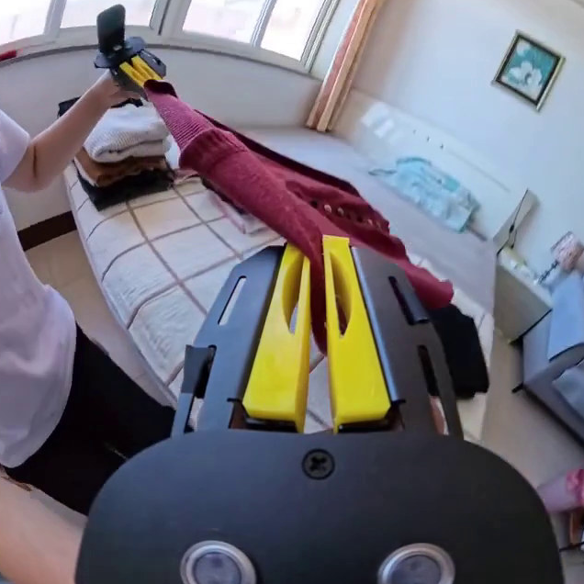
Prompt: I'd like the distance from the camera to pixel x=117, y=111. (in metres)
Response: I'd estimate 0.63 metres.

Prompt: I'd like the distance from the camera to pixel x=286, y=45. (in metres)
Response: I'd estimate 1.60 metres.

Prompt: I'd like the distance from the camera to pixel x=466, y=181. (in metres)
Response: I'd estimate 1.68 metres.

Prompt: I'd like the distance from the camera to pixel x=371, y=155. (in metres)
Response: I'd estimate 2.10 metres.

